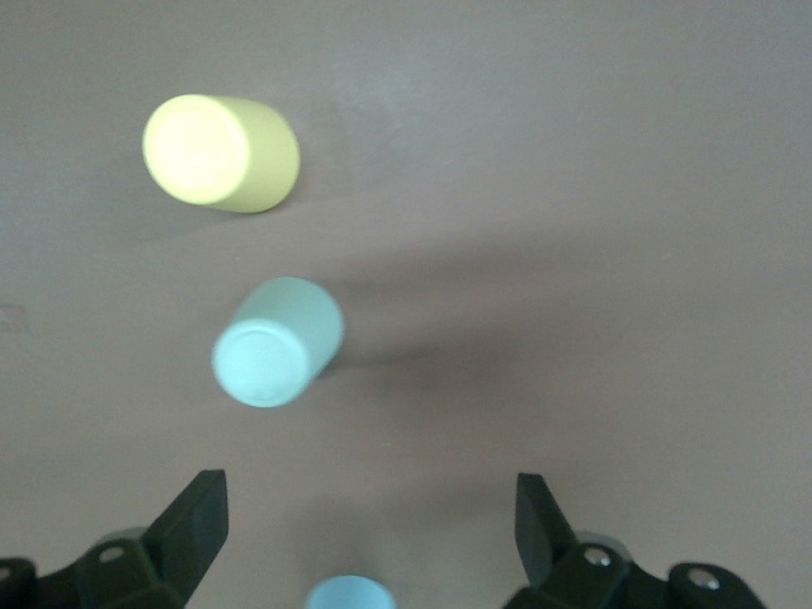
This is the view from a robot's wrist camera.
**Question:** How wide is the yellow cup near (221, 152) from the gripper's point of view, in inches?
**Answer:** About 2.4 in.

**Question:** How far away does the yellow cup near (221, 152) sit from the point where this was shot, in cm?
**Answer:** About 25.8 cm.

